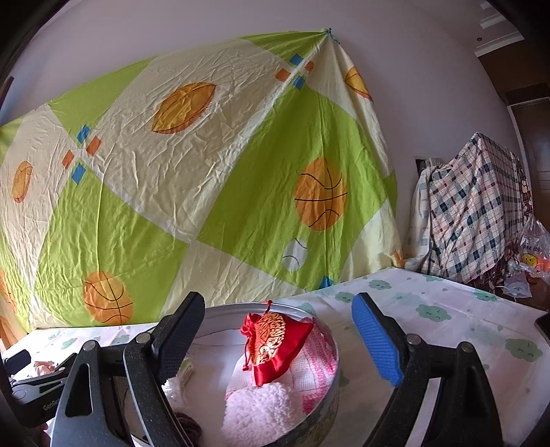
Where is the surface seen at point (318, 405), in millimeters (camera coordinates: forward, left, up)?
(108, -28, -114)

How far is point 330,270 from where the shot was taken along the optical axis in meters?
0.49

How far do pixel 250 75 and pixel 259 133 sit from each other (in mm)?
165

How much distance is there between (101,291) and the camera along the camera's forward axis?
0.34 meters

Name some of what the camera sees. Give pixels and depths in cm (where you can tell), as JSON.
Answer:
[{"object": "pouch", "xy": [275, 340], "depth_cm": 18.5}, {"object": "tin", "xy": [330, 340]}]

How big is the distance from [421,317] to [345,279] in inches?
9.55

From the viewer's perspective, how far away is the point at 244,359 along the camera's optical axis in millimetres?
229

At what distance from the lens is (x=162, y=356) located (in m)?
0.06

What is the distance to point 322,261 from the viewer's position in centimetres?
47.9

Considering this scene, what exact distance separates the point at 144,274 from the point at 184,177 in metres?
0.22

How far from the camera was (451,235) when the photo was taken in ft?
1.49

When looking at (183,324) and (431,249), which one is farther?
(431,249)

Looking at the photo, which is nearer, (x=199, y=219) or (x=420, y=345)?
(x=420, y=345)

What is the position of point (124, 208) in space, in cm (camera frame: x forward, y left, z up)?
(34.1, 30.7, 5.6)

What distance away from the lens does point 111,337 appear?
32.4cm

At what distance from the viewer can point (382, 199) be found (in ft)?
1.50

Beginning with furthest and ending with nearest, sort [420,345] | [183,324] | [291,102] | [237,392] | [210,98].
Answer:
[291,102], [210,98], [237,392], [183,324], [420,345]

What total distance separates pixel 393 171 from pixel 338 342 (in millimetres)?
446
